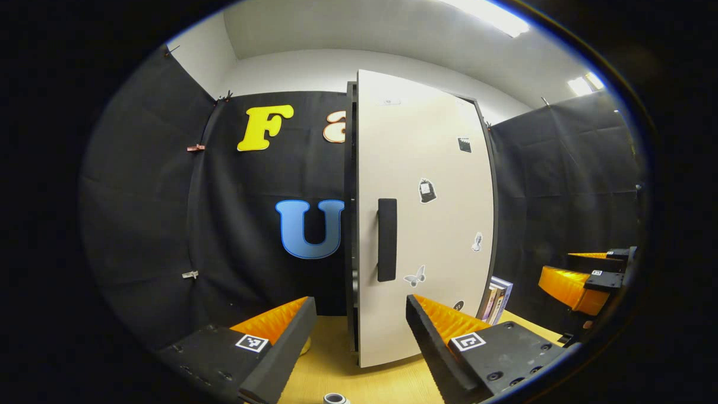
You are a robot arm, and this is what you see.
Is the point at (224, 210) nearer than 400 mm to the camera or not?
[A] No
[B] Yes
-> A
How far into the scene is the point at (287, 166), counting from the camera?
[A] 184 mm
[B] 392 mm
[C] 836 mm
[D] 1781 mm
-> C
Compare the point at (448, 327) with the point at (247, 189): which one is closer to the camera?
[A] the point at (448, 327)
[B] the point at (247, 189)
-> A
The point at (332, 318) — depth?
[A] 498 mm
[B] 724 mm
[C] 342 mm
-> B
